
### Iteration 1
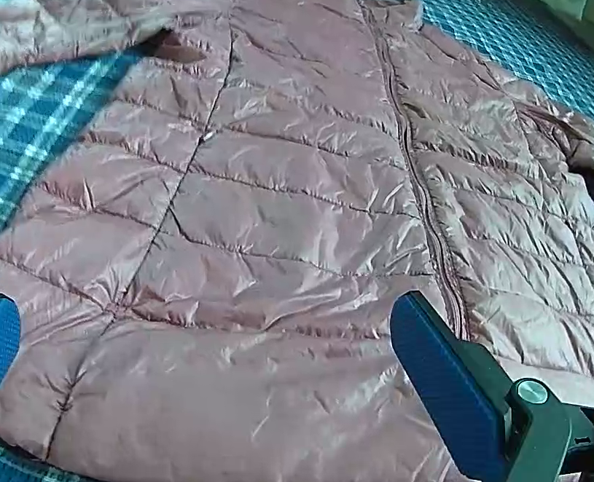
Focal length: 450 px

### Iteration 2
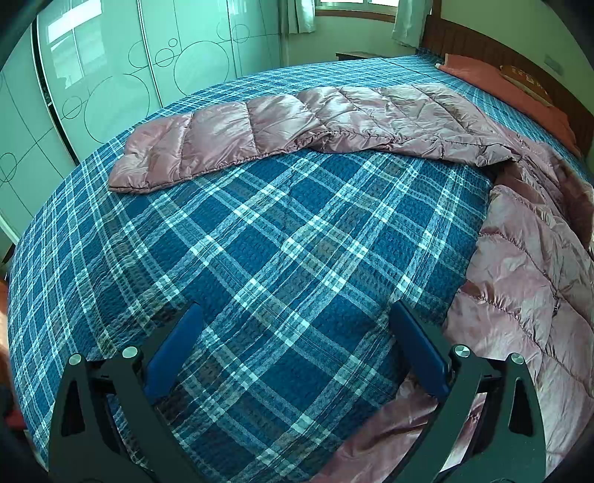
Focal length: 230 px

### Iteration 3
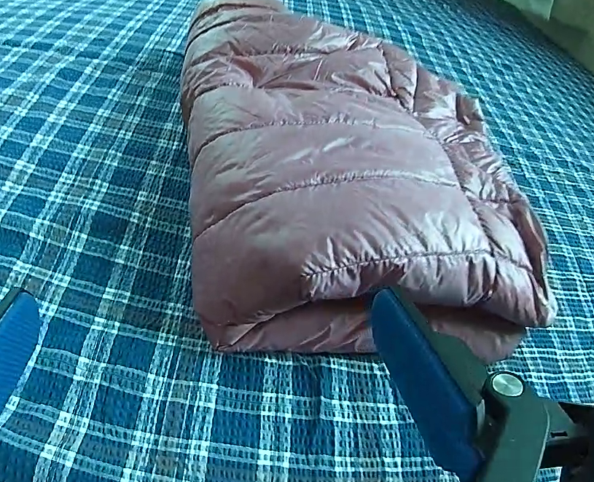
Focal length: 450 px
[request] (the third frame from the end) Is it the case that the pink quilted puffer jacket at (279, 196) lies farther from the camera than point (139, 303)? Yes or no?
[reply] Yes
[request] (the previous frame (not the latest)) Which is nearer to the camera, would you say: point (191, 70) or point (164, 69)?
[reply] point (164, 69)
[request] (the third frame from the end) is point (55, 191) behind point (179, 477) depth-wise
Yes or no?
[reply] Yes
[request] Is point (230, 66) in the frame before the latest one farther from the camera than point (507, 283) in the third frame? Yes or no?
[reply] Yes
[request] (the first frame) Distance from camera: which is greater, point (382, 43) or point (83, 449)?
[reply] point (382, 43)
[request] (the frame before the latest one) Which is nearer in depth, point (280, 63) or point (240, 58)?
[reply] point (240, 58)
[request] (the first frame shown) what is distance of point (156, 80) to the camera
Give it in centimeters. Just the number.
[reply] 35.8
